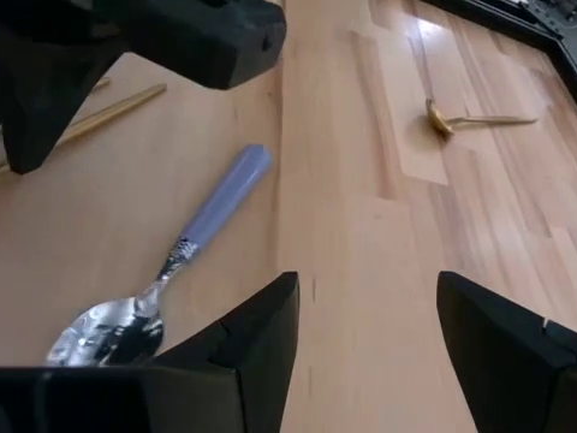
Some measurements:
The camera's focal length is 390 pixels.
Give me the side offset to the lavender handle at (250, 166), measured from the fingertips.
left by 6.3 cm
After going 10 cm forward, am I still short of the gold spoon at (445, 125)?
yep
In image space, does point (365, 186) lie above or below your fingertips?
above
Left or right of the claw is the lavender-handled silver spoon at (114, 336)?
left
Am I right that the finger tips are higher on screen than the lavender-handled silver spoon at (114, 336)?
yep
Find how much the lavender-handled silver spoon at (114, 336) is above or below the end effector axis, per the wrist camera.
down by 4.3 cm
